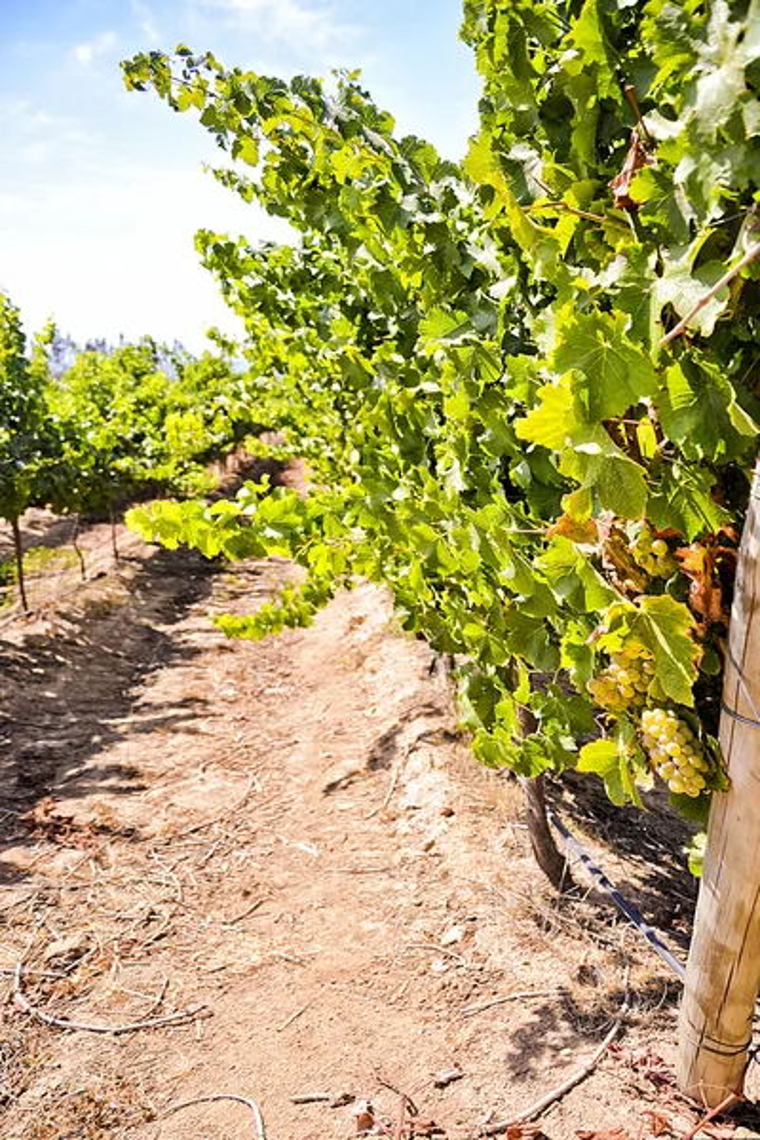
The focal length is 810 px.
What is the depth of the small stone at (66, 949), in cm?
343.2
